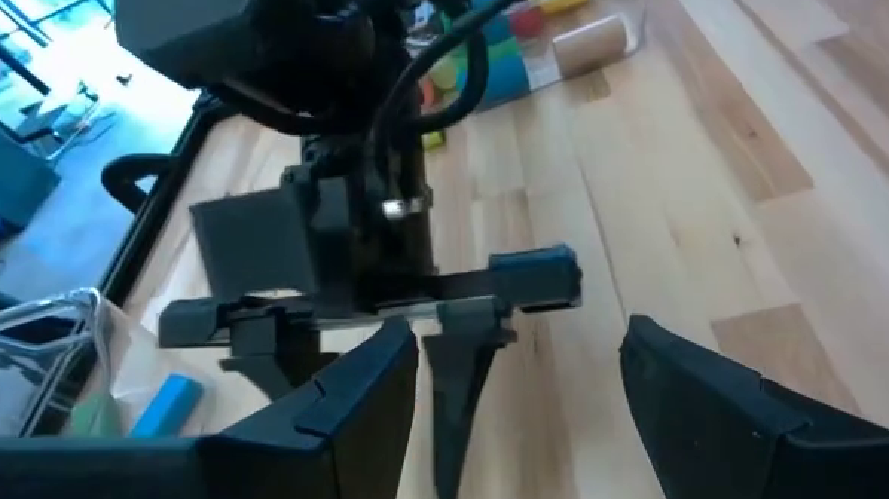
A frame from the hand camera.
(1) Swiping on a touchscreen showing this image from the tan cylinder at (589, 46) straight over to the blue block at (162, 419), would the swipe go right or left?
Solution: Left.
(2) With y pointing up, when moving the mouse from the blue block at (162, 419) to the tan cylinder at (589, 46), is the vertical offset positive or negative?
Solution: Positive.
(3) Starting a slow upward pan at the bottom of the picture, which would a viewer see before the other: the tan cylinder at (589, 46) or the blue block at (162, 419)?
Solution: The blue block.
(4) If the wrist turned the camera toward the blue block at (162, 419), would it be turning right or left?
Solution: Left.
